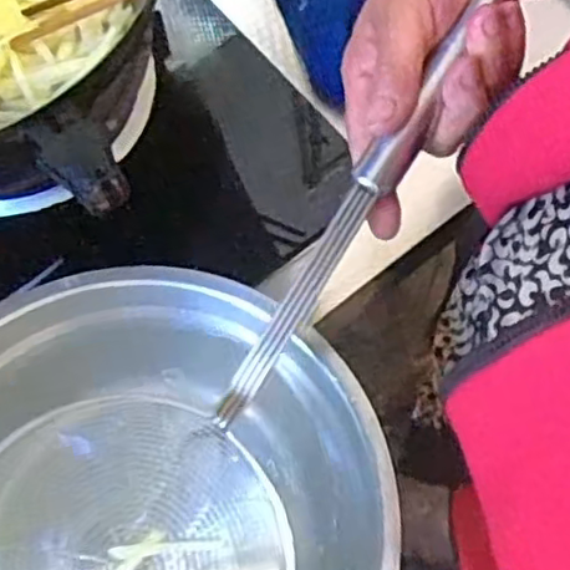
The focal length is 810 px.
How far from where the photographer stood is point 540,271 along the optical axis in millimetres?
338

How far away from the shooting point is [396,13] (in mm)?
356

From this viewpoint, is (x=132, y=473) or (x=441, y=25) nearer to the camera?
(x=441, y=25)

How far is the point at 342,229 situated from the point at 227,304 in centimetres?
8.6

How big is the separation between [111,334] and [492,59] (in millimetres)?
239

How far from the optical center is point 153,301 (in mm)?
436

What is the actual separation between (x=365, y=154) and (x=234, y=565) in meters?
0.200

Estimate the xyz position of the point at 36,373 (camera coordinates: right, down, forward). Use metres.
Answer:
(-0.131, 0.046, 0.430)

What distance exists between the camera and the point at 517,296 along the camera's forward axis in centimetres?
34.7

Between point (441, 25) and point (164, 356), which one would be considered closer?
point (441, 25)

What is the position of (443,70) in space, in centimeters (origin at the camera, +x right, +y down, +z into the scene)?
(7.1, -9.6, 35.8)

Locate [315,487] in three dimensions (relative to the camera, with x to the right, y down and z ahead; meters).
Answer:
(0.015, 0.101, 0.409)

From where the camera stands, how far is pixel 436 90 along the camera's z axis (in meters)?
0.358

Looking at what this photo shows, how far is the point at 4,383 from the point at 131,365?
6.5cm

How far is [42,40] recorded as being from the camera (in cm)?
55.3

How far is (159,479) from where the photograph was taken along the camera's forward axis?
0.407m

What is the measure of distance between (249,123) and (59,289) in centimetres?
28.6

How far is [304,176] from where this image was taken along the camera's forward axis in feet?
2.249

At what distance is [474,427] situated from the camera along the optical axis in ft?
0.999

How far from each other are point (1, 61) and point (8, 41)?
0.014 meters
